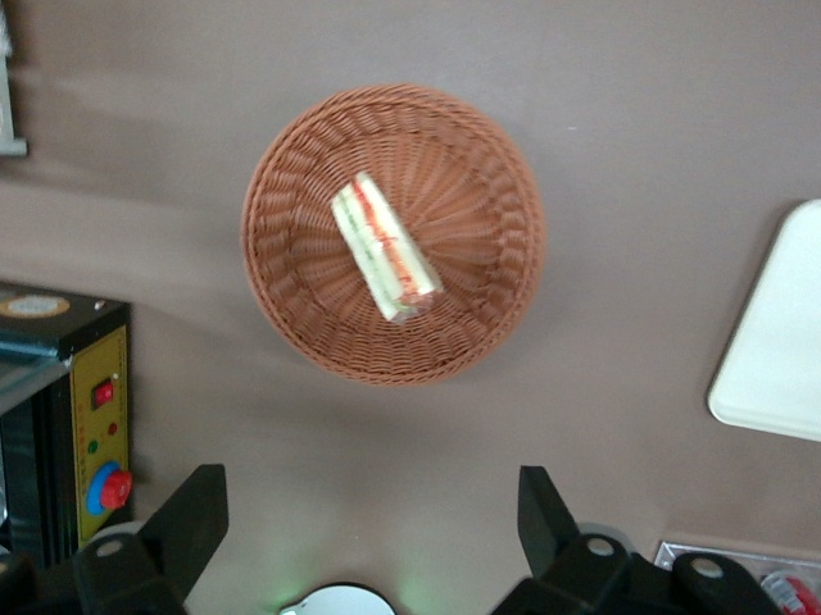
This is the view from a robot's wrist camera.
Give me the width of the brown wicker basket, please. 11.4 inches.
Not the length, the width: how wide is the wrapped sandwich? 2.1 inches.
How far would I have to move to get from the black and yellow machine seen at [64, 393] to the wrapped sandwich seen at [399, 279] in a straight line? 13.3 inches.
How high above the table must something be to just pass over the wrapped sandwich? 5.1 inches.
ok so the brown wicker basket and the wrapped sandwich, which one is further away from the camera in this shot The brown wicker basket.
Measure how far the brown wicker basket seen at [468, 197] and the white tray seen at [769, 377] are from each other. 16.1 inches.
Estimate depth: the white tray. 22.6 inches.
